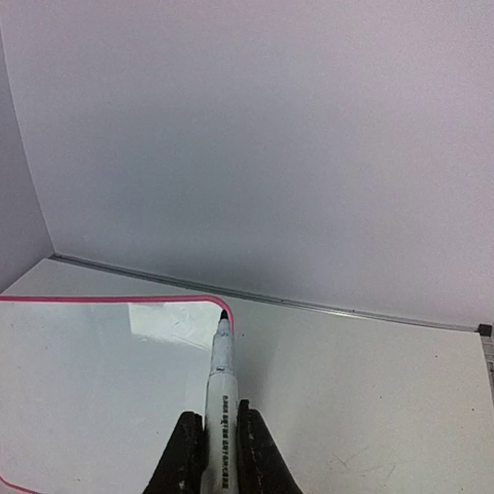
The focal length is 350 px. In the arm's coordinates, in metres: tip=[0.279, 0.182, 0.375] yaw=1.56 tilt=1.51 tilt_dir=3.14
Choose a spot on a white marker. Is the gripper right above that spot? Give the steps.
White marker: at (221, 380)
Going straight down, the gripper lands at: (225, 424)
Offset right in the picture ~ -0.001 m
Offset up in the picture ~ 0.015 m
Picture right, in the arm's axes = (cos(yaw), sin(yaw)) = (cos(1.56), sin(1.56)) = (0.011, 1.000)
Picture up, in the arm's axes = (-sin(yaw), cos(yaw)) = (-1.000, 0.011)
Move = offset right * picture right + offset up * picture up = -0.001 * (0.011, 1.000) + 0.015 * (-1.000, 0.011) = (-0.015, -0.001) m
Goal = tip + move = (0.279, 0.182) + (-0.015, -0.001) = (0.264, 0.181) m
Distance to move = sqrt((-0.015)**2 + (-0.001)**2) = 0.015 m
Lined up (within 0.02 m)? 0.015 < 0.02, so yes
